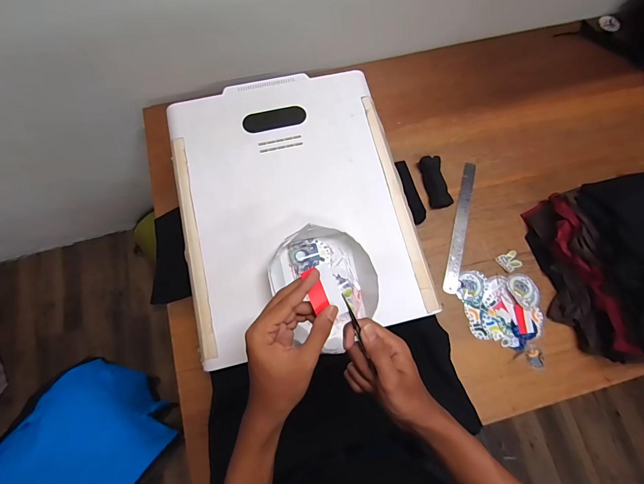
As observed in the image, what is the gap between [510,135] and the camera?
86.0 centimetres

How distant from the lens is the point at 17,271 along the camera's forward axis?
1545mm

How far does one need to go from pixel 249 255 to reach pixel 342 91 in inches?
14.56

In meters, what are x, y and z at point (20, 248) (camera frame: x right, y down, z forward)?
(-1.395, 0.030, 1.562)

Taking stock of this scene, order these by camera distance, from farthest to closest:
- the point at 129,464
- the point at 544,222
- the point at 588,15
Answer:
the point at 588,15 > the point at 129,464 > the point at 544,222

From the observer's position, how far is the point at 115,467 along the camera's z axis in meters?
0.86

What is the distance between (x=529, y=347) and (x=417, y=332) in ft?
0.88

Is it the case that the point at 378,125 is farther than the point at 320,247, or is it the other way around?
the point at 378,125

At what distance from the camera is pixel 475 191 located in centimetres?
82.0

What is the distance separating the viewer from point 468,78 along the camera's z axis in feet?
2.94

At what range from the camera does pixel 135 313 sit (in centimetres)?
149.3

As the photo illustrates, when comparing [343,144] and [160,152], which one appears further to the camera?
[160,152]

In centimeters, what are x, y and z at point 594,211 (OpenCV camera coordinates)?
(52.0, -6.0, 66.3)

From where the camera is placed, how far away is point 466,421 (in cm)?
67.2

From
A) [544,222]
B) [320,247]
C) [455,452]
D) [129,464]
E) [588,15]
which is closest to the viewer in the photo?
[455,452]

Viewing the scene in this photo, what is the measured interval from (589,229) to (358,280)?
478 mm

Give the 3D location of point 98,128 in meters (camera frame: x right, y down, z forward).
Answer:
(-1.125, -0.569, 1.699)

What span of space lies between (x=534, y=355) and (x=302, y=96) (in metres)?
0.71

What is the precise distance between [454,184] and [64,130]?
5.999 feet

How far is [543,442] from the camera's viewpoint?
1386mm

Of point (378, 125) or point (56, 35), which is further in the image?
point (56, 35)

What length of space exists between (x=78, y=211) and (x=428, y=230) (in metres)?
1.70

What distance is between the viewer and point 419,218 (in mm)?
800
